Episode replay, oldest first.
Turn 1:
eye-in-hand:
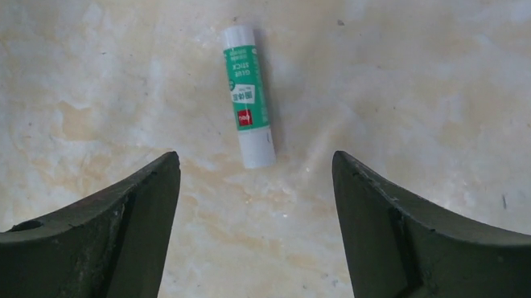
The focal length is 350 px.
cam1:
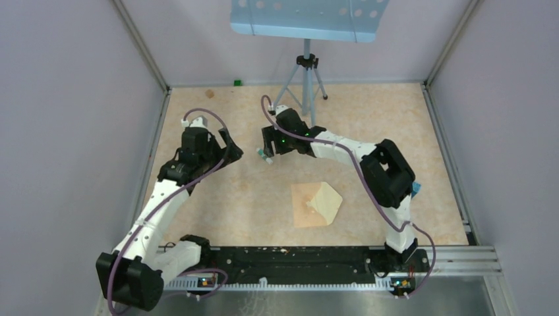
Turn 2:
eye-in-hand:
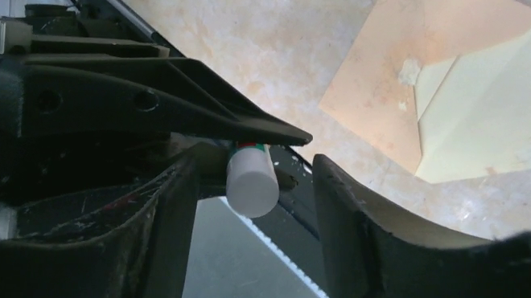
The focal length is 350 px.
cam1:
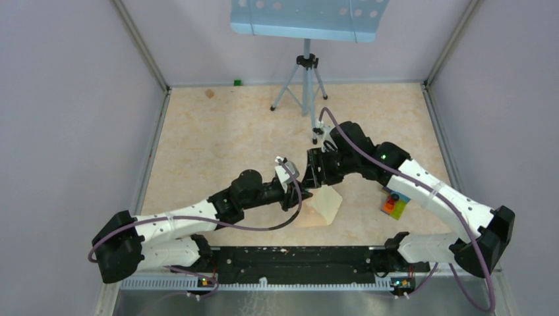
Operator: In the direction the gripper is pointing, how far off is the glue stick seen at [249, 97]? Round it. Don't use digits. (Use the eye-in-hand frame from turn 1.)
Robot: five centimetres
